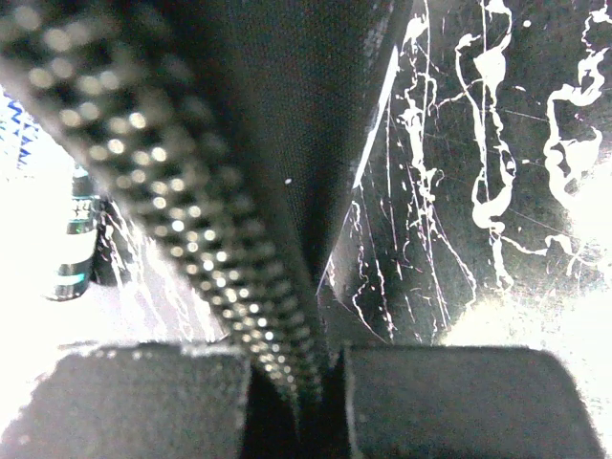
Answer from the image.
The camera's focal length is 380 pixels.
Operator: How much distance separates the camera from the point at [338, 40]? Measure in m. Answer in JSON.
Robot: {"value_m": 0.087}
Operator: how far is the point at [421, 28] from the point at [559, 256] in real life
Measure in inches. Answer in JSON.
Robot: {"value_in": 5.7}
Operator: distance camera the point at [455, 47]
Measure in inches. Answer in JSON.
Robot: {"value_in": 7.9}
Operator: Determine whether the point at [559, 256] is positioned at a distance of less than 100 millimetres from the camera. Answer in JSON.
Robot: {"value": false}
